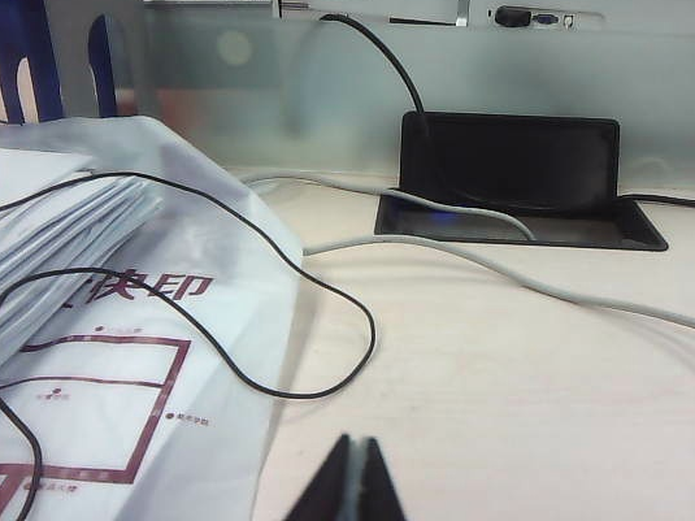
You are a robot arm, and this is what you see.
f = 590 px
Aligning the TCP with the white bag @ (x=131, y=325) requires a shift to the left.
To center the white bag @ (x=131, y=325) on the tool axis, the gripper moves 16 cm left and 15 cm down.
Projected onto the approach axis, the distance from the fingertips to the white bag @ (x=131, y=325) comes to 21 cm.
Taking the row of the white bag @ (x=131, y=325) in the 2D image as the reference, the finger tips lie below it.
